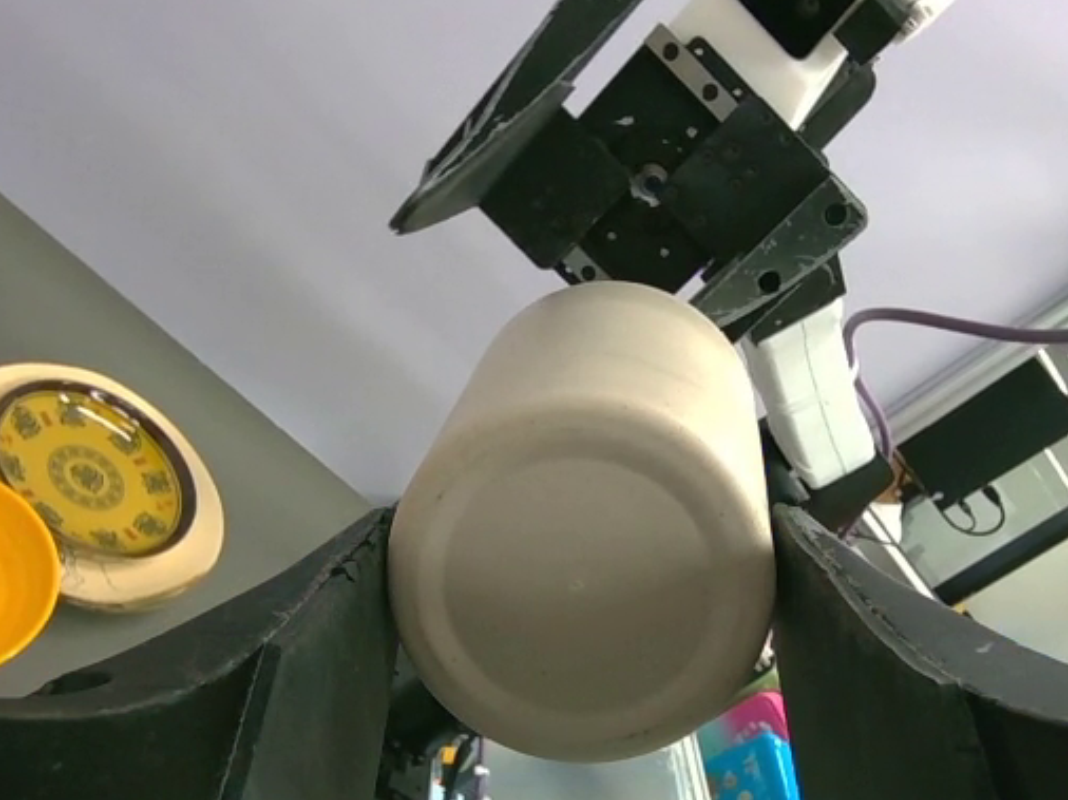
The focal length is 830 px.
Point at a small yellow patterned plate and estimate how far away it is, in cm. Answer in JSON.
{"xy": [100, 471], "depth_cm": 59.8}
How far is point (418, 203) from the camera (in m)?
0.245
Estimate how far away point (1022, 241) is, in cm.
84.9
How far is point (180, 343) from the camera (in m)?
0.816
